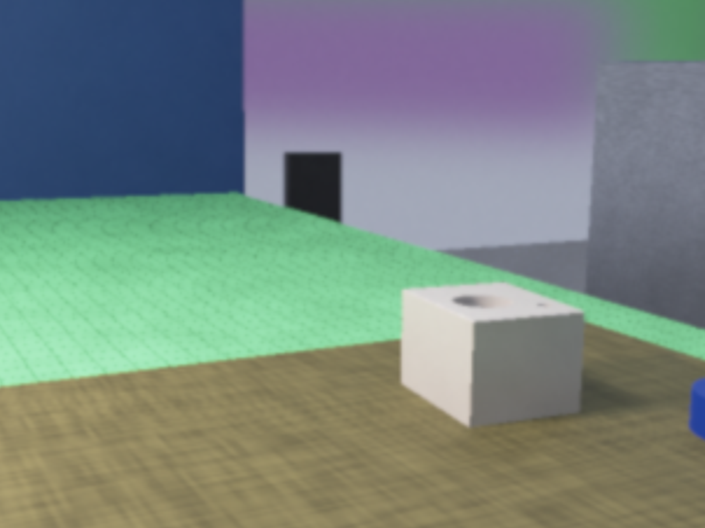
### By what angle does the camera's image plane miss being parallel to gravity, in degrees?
10

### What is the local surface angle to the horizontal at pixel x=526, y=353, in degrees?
90

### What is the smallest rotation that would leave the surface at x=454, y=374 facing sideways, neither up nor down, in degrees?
0

